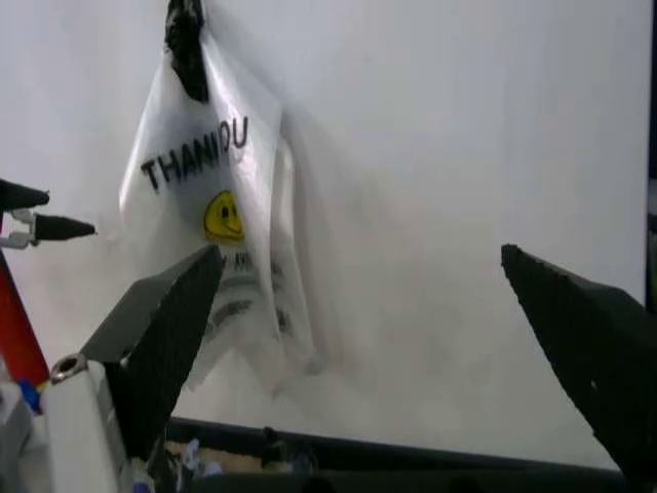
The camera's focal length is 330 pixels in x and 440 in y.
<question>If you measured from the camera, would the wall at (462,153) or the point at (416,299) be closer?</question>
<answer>The wall at (462,153) is nearer the lens.</answer>
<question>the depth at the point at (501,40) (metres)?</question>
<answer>Its depth is about 0.351 metres.</answer>
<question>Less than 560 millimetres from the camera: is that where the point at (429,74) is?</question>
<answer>yes</answer>
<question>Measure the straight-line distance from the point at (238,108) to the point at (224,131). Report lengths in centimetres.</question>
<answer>My estimate is 3.0 centimetres.</answer>
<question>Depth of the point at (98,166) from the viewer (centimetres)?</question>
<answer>Approximately 64.7 centimetres.</answer>
